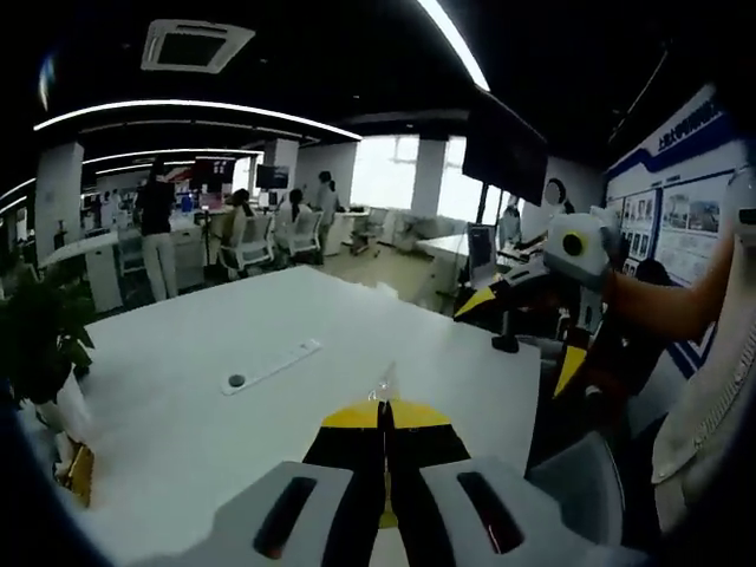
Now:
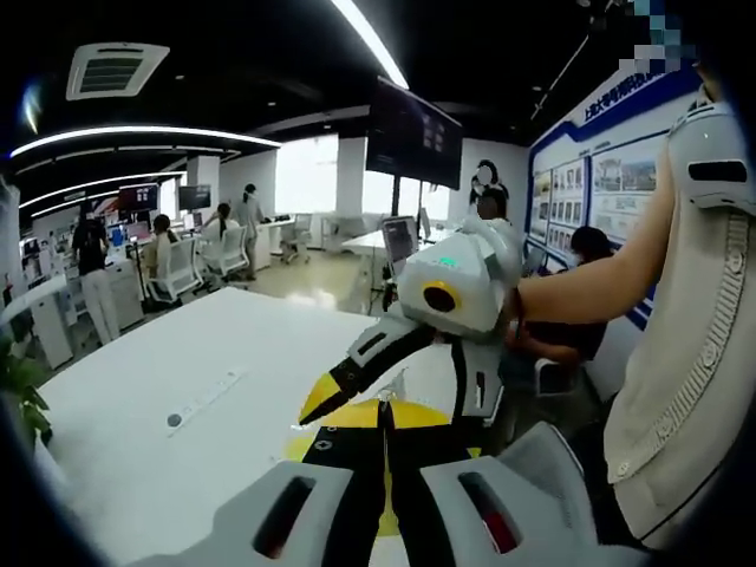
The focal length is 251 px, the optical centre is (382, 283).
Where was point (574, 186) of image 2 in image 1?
[644, 217]
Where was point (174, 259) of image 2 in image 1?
[246, 232]
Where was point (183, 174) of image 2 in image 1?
[260, 154]
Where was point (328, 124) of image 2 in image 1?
[411, 123]
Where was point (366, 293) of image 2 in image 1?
[433, 296]
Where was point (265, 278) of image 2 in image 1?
[333, 264]
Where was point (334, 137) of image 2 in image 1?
[415, 137]
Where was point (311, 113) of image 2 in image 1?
[394, 111]
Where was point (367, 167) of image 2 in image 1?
[463, 171]
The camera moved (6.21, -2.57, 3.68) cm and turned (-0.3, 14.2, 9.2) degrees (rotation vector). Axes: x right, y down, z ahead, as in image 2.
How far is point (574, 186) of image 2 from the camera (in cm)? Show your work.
In image 1: (644, 217)
Lens distortion: too large to triangulate
Depth ~ 198.4 cm
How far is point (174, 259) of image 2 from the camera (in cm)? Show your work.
In image 1: (246, 232)
Lens distortion: too large to triangulate
Depth ~ 179.9 cm
